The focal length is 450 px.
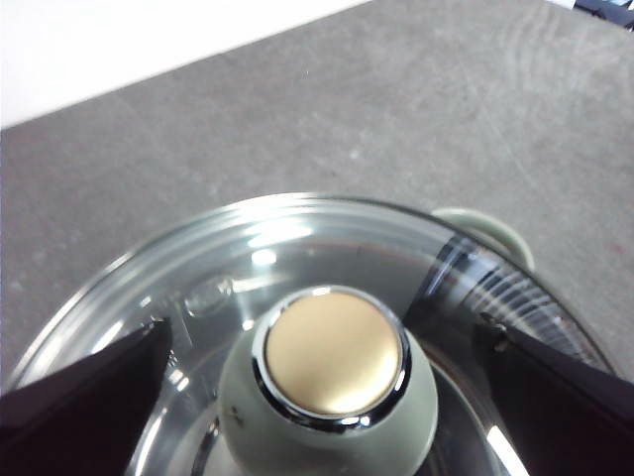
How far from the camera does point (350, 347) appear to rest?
0.134 meters

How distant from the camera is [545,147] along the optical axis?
0.505 metres

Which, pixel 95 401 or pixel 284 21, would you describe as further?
pixel 284 21

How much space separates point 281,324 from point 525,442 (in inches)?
2.84

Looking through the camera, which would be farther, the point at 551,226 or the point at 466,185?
the point at 466,185

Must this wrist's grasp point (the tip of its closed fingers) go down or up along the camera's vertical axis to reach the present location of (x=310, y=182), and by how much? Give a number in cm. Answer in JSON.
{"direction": "up", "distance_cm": 8.4}

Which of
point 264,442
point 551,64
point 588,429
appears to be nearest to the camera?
point 588,429

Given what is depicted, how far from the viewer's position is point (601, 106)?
1.841 ft

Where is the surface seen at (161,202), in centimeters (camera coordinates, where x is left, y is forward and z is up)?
(15.5, 43.2, 3.4)

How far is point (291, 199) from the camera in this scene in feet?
0.810

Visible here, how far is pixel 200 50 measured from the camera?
2.007ft

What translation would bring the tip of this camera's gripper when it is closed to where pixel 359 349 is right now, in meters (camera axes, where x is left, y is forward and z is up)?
(-0.010, 0.001, -0.006)

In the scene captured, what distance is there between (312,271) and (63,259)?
269 millimetres

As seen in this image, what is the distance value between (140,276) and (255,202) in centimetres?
6.9

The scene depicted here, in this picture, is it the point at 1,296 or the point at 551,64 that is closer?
the point at 1,296

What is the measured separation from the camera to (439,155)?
1.617 feet

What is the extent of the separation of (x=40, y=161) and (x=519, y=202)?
0.496 metres

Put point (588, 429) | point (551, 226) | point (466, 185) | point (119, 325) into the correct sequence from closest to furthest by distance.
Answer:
point (588, 429) → point (119, 325) → point (551, 226) → point (466, 185)

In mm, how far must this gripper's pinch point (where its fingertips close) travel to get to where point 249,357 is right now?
26

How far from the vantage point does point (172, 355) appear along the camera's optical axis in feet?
0.719

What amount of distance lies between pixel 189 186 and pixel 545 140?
39.5 cm

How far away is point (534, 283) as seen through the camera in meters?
0.223

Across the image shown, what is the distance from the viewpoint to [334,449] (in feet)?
0.406

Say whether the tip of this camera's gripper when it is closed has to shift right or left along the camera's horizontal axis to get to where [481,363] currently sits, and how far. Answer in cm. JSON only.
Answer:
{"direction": "right", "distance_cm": 4.5}

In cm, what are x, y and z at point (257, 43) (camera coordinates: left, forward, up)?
(9.6, 64.5, 27.9)

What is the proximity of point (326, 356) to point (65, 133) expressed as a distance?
49.6 centimetres

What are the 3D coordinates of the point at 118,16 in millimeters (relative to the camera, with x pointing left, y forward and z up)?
(237, 520, 256)
